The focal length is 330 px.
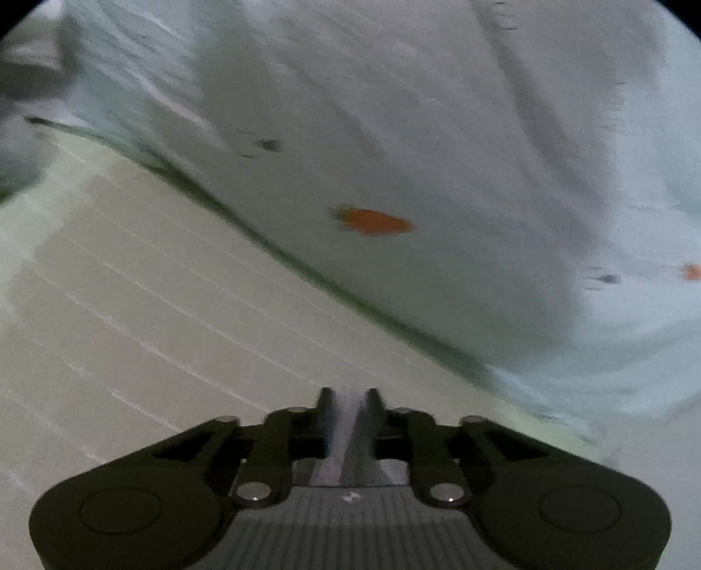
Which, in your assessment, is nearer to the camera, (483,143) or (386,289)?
(483,143)

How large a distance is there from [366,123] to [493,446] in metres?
0.247

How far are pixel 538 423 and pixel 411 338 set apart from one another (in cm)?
27.3

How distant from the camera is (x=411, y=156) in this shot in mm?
251

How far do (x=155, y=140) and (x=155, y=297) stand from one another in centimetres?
20.5

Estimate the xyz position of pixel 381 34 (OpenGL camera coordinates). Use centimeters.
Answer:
(2.4, 21.2, -18.2)

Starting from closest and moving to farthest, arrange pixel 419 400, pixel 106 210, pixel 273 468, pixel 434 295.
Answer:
pixel 273 468, pixel 106 210, pixel 419 400, pixel 434 295

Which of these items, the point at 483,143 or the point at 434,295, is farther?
the point at 434,295

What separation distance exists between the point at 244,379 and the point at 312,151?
19.3 cm

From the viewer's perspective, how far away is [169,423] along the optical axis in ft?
0.507

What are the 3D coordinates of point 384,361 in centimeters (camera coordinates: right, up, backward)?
(3.1, -4.9, -29.7)

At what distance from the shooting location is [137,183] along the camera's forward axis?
240 mm

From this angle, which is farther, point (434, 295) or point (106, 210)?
point (434, 295)

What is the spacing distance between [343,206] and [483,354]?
0.275 m

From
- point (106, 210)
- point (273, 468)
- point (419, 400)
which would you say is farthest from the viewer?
point (419, 400)

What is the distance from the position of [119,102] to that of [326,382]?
37.2 centimetres

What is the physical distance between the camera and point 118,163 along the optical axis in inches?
9.31

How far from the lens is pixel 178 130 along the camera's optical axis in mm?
256

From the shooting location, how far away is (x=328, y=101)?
222 millimetres

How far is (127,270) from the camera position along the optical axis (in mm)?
192

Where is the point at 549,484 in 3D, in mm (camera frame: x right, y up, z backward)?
(43, -38, -53)

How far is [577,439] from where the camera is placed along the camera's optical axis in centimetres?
48.5

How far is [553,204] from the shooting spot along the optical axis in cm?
26.0
